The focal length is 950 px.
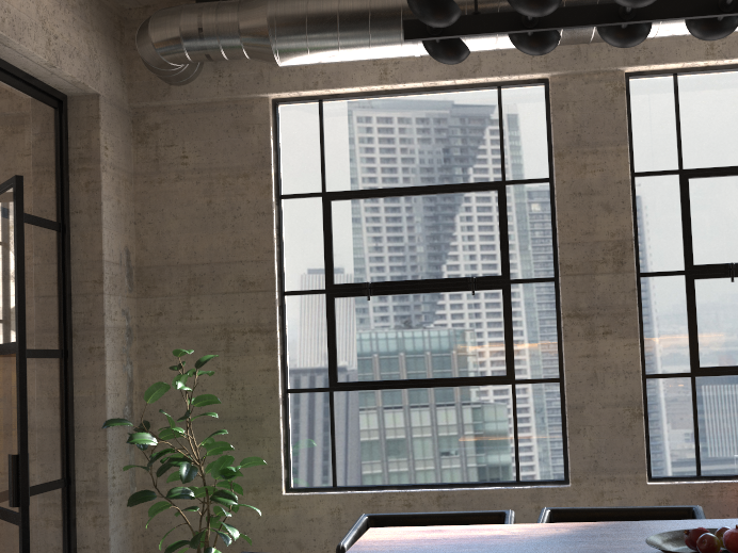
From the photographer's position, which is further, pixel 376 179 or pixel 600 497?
pixel 376 179

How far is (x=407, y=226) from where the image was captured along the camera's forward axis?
601 centimetres

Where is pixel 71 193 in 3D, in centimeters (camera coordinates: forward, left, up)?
(588, 179, 50)

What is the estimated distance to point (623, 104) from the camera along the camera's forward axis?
576 cm

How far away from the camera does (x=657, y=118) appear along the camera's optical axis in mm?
5785

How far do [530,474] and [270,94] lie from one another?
2.90m

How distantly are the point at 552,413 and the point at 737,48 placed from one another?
2.48m

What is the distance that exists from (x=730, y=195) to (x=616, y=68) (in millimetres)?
1040

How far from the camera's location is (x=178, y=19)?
560cm

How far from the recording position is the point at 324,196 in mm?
6113

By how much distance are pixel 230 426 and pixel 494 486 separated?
1.70 meters

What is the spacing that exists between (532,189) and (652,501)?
6.70ft

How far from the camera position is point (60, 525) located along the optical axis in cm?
558

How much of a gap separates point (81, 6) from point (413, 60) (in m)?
1.98

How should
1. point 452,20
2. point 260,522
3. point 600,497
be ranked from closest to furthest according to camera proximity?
point 452,20
point 600,497
point 260,522

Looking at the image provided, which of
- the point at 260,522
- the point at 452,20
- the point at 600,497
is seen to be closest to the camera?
the point at 452,20

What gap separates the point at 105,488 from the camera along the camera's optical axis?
5681 millimetres

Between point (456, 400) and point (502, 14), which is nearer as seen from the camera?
point (502, 14)

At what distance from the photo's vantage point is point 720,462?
5539 mm

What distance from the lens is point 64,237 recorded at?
5805 millimetres

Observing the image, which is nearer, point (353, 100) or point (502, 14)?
point (502, 14)

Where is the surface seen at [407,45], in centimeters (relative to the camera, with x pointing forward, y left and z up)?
(540, -22, 131)

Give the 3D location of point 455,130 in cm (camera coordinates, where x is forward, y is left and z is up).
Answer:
(601, -55, 93)
